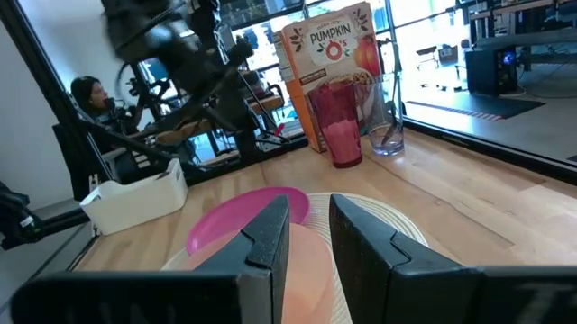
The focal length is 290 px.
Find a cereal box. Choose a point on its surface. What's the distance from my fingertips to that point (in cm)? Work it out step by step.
Where the fingertips would meet: pixel (315, 212), depth ≈ 10.9 cm
Cereal box: pixel (325, 44), depth ≈ 62.7 cm
Ahead = object depth − fingertip depth = 62.7 − 10.9 = 51.8 cm
Right of the fingertips ≈ 7.4 cm
Down from the fingertips ≈ -27.2 cm
Straight-line distance = √(ahead² + right² + down²) = √(51.8² + 7.4² + (-27.2)²) = 59.0 cm
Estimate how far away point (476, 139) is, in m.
0.49
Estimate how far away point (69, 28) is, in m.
3.16
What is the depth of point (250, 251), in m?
0.06
